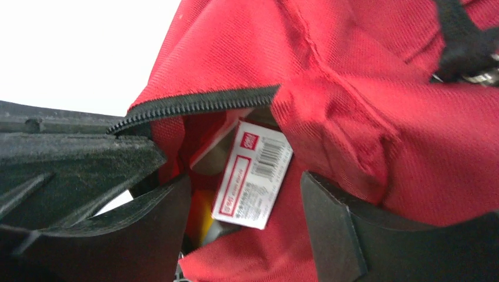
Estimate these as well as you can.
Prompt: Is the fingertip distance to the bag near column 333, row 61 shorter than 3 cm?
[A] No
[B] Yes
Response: [A]

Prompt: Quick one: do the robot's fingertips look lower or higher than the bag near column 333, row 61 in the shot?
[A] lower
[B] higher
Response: [A]

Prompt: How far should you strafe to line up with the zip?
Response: 0.9 cm left.

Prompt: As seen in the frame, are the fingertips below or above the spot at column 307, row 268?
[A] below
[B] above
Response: [B]

